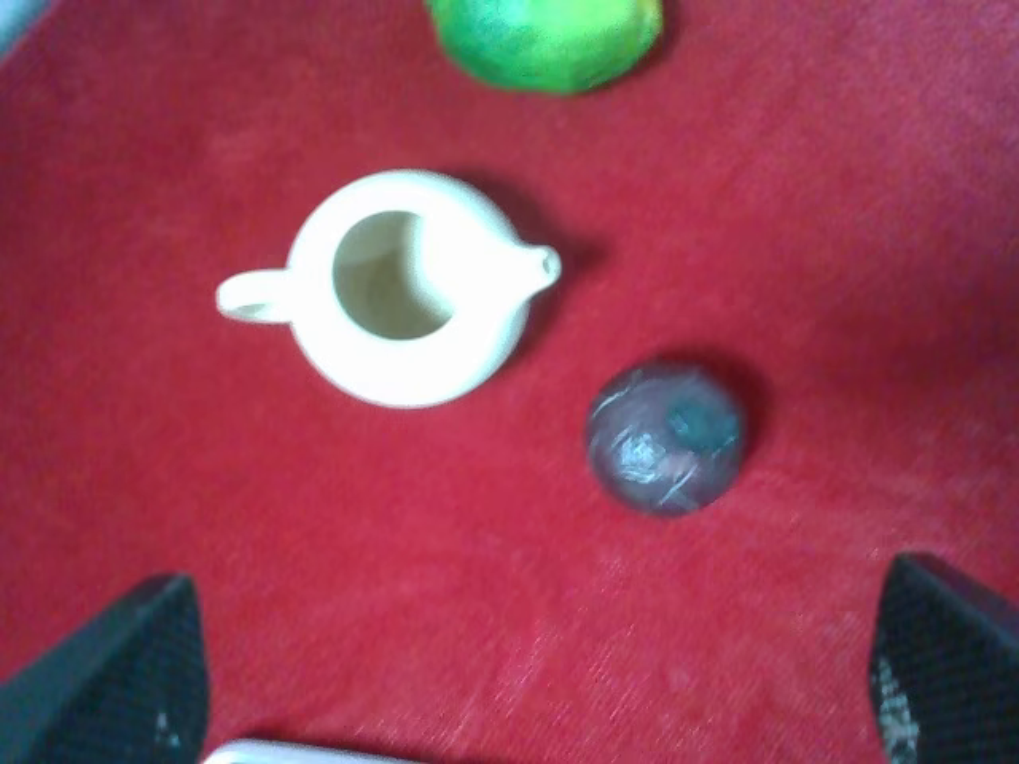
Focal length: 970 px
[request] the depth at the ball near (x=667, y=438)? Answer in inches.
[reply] 13.3in
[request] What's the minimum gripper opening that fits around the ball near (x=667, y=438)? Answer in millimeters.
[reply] 56mm
